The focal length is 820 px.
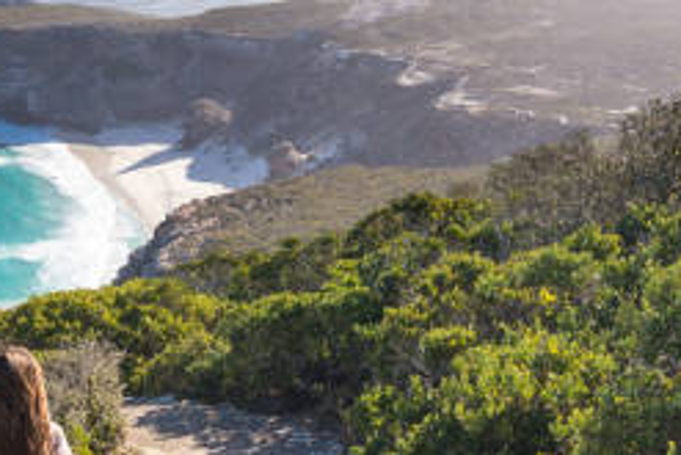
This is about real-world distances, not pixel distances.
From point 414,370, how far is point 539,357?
345 centimetres

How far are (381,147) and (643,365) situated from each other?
174 feet

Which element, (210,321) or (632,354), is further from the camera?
(210,321)

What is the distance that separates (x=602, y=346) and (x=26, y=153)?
60646 millimetres

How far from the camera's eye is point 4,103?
68.8 metres

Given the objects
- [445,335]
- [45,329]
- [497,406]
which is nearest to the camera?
[497,406]

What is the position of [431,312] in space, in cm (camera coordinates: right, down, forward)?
(109, 110, 1087)

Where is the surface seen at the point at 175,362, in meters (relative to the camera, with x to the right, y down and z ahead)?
(-2.92, 2.37, 14.06)

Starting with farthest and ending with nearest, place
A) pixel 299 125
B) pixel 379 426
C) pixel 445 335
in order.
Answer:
pixel 299 125 → pixel 445 335 → pixel 379 426

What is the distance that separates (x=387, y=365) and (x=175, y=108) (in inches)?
2521

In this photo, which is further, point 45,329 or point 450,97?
point 450,97

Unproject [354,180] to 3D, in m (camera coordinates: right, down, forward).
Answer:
(0.53, -2.67, 48.54)

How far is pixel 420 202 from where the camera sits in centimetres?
2124

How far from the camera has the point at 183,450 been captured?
1055cm

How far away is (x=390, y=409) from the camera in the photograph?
8072mm

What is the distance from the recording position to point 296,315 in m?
12.8

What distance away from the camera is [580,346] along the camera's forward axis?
7230mm

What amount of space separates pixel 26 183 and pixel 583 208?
153 ft

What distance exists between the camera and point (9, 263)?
4159cm

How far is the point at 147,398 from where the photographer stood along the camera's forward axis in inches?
525

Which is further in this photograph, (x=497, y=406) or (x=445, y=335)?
(x=445, y=335)

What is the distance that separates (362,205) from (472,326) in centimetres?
3335

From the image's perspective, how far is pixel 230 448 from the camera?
10.6 meters
